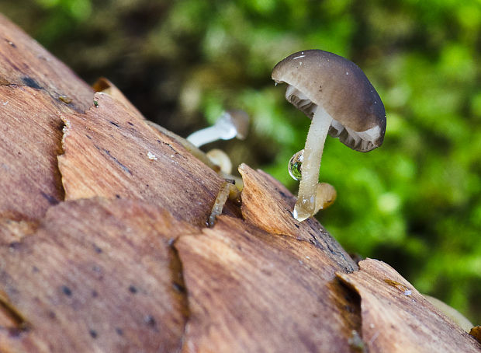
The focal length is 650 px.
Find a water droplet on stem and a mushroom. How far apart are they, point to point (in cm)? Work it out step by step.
Water droplet on stem: at (296, 165), depth ≈ 5.5 cm
Mushroom: at (330, 112), depth ≈ 4.8 cm
Gap in the image plane ≈ 0.4 cm
Depth gap = 5.5 - 4.8 = 0.7 cm
Straight-line distance = √(gap in the image plane² + depth gap²) = √(0.4² + 0.7²) = 0.8 cm
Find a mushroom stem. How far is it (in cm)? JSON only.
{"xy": [312, 165], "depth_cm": 5.2}
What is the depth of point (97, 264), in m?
0.039
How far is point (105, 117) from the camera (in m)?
0.048
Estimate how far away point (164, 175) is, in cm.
4.6
